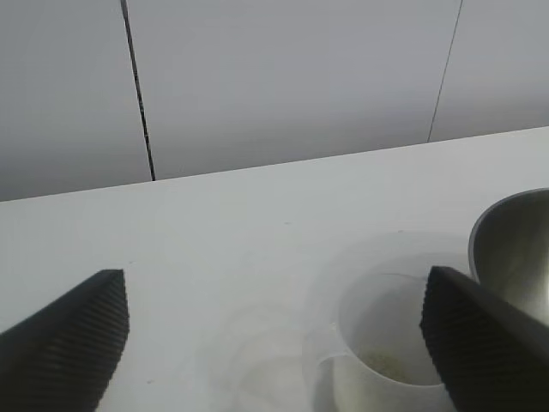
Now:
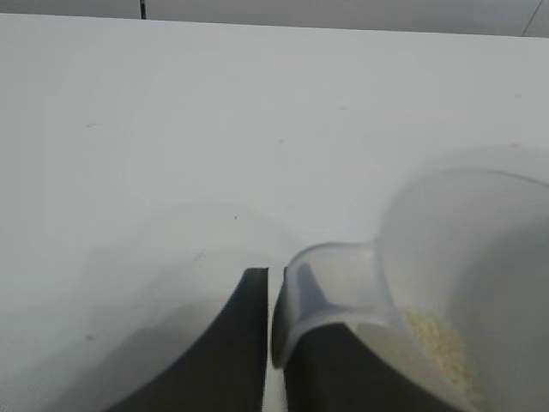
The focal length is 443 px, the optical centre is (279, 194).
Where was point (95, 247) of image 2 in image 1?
[145, 341]
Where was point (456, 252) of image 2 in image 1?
[359, 313]
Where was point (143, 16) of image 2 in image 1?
[153, 176]
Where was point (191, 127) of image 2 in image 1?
[193, 257]
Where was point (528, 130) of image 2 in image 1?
[415, 222]
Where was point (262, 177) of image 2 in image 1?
[239, 283]
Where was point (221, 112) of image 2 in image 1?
[211, 244]
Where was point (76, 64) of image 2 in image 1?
[117, 226]
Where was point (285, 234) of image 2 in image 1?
[254, 317]
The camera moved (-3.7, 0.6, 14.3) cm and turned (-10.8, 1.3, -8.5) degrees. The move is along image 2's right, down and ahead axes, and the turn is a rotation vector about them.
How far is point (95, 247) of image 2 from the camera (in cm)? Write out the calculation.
Match in image 1: (145, 341)
Lens distortion: small
Corrected for the turn = (145, 341) rotated by (10.8, -1.3, 8.5) degrees = (126, 233)
Shift in x = 126 − 95 = 31 px
Pixels from centre = 126 − 279 = -153 px
Depth = (focal length × move right − pixels from centre × move ahead) ÷ shift = (443 × (-3.7) − (-153) × 14.3) ÷ 31 = (-1639.1 − (-2187.9)) ÷ 31 = 548.8 ÷ 31 = 17.7 cm
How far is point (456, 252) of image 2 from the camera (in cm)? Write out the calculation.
Match in image 1: (359, 313)
Lens distortion: small
Corrected for the turn = (359, 313) rotated by (10.8, -1.3, 8.5) degrees = (334, 236)
Shift in x = 334 − 456 = -122 px
Pixels from centre = 334 − 279 = 55 px
Depth = (focal length × move right − pixels from centre × move ahead) ÷ shift = (443 × (-3.7) − 55 × 14.3) ÷ (-122) = (-1639.1 − 786.5) ÷ (-122) = -2425.6 ÷ (-122) = 19.9 cm
